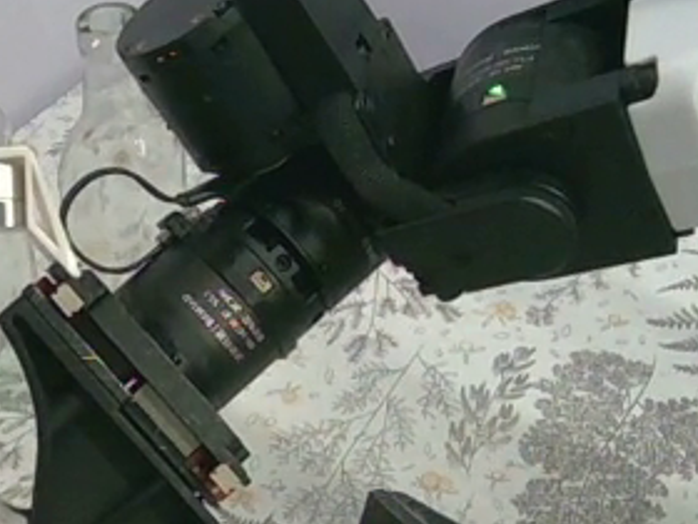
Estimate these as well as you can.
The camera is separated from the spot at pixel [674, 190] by 34.3 cm.
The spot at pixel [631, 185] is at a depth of 34.5 cm.
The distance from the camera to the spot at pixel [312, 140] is 36.1 cm.
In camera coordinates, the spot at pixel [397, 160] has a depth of 36.1 cm.
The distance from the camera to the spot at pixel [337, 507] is 60.7 cm.
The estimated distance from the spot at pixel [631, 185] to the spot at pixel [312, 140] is 9.5 cm.
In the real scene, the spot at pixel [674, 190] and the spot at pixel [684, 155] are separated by 1.2 cm, point to point.
